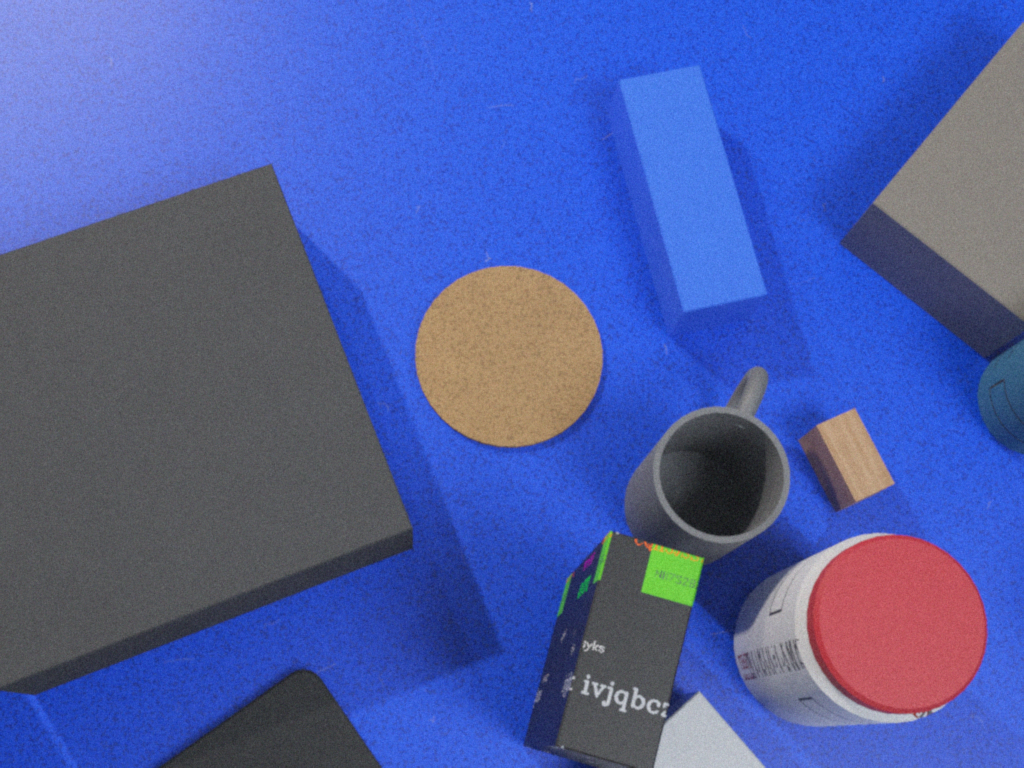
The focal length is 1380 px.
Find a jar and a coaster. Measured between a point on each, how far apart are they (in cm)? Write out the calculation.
Jar: pixel (862, 634), depth ≈ 58.3 cm
Coaster: pixel (508, 356), depth ≈ 75.0 cm
Gap in the image plane ≈ 19.2 cm
Depth gap = 75.0 - 58.3 = 16.7 cm
Total distance = √(gap in the image plane² + depth gap²) = √(19.2² + 16.7²) = 25.4 cm
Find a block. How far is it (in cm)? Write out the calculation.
Pixel: (685, 201)
Edge pixels: (651, 74), (720, 325)
Span in pixels = √((720 - 651)² + (325 - 74)²) = 260 px
Physical span ≈ 14.2 cm
Distance = focal length · physical span / span in pixels = 1380 · 14.2 / 260 = 75.4 cm
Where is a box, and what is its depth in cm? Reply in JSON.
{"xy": [615, 654], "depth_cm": 55.0}
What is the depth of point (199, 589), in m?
0.64
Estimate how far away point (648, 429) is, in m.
0.75
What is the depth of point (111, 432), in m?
0.66
